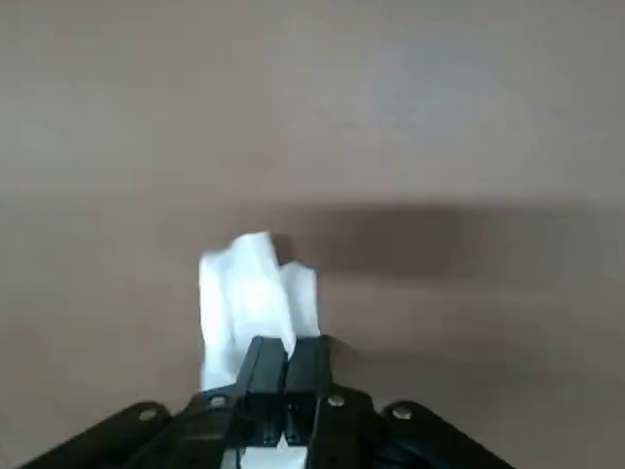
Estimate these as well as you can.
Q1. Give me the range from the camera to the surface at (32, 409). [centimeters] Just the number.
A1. 22.3

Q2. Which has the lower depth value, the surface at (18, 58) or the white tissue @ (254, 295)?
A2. white tissue @ (254, 295)

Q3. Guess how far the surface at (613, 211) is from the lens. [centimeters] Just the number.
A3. 13.6

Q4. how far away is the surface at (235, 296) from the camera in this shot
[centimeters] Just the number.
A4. 16.7

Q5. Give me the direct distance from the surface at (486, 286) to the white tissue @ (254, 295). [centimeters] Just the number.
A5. 9.4

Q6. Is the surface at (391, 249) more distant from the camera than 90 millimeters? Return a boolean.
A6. True

